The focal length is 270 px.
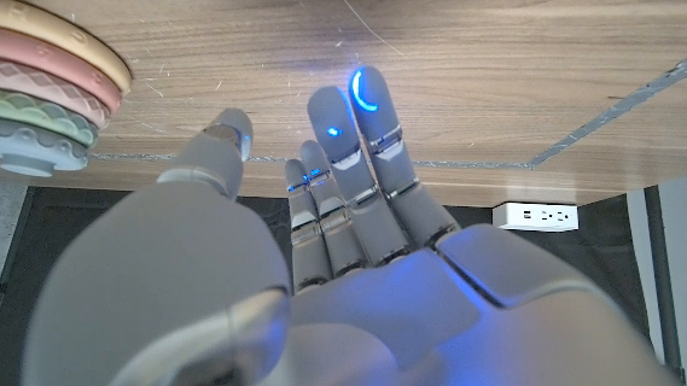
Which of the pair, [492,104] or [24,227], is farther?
[24,227]

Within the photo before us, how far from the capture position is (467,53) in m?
0.196

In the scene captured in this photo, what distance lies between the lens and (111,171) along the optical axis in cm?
56.5

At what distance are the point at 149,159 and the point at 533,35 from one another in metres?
0.545

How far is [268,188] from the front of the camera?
0.597 m

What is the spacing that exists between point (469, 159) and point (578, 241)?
399 millimetres

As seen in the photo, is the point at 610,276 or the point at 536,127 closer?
the point at 536,127

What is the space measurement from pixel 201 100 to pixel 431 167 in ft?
1.018

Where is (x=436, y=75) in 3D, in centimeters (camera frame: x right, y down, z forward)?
(7.4, -8.5, 21.9)

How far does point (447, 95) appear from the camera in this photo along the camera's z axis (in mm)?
244

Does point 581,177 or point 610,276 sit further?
point 610,276

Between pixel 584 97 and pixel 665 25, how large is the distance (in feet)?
0.228

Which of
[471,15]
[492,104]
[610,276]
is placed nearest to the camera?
[471,15]

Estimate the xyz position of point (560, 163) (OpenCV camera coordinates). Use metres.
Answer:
(0.291, -0.036, 0.362)

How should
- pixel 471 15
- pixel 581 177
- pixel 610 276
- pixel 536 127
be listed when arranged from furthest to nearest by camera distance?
pixel 610 276 → pixel 581 177 → pixel 536 127 → pixel 471 15

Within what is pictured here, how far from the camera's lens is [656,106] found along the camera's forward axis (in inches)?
9.31

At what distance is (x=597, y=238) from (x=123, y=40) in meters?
0.789

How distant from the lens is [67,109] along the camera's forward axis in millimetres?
199

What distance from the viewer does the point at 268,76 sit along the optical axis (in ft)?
0.775

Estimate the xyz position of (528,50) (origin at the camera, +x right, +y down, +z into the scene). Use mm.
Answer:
(127, -90, 189)

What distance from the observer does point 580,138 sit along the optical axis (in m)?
0.296

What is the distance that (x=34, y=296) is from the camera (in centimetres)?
71.4

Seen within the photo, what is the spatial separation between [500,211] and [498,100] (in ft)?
1.359
